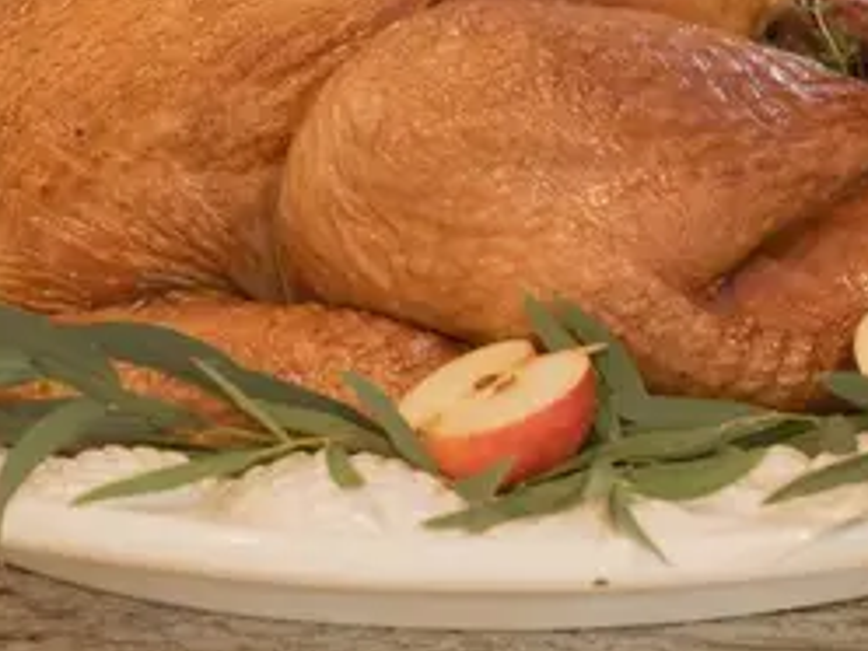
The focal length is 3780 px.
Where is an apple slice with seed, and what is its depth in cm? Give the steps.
Pixel: (505, 411)
Edge pixels: (411, 425), (596, 393)
Apparent span = sqrt((596 - 411)^2 + (425 - 393)^2) = 188 px
Real span: about 5.5 cm
Distance from the camera = focal length * real span / apparent span = 3780 * 5.5 / 188 = 110.6 cm
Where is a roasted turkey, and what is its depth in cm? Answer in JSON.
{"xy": [477, 92], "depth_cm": 116.0}
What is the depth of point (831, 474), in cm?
106.9
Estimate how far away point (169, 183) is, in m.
1.194
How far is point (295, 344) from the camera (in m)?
1.162
